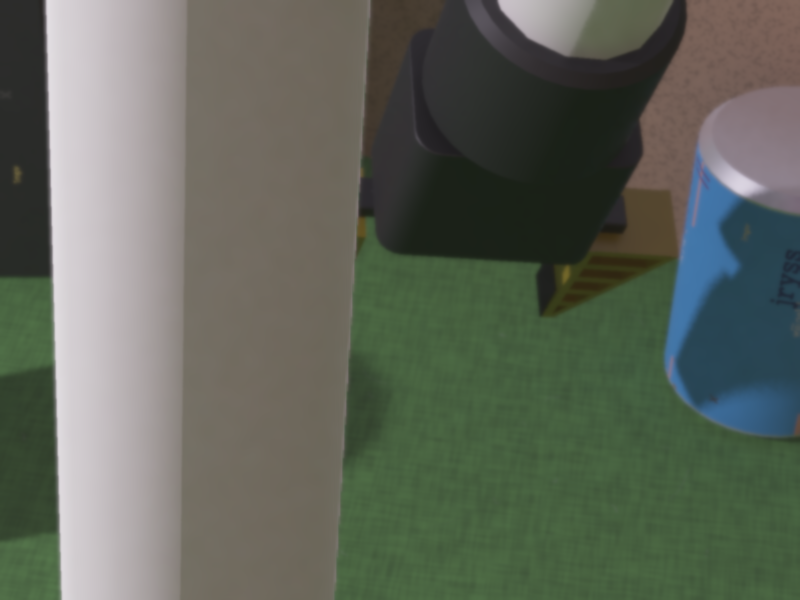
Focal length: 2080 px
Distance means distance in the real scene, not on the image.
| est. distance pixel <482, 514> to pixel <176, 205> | 43.8 centimetres. |
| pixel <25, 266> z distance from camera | 81.1 centimetres. |
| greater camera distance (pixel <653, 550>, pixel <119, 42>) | Pixel <653, 550>. |
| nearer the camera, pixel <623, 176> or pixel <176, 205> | Pixel <176, 205>. |
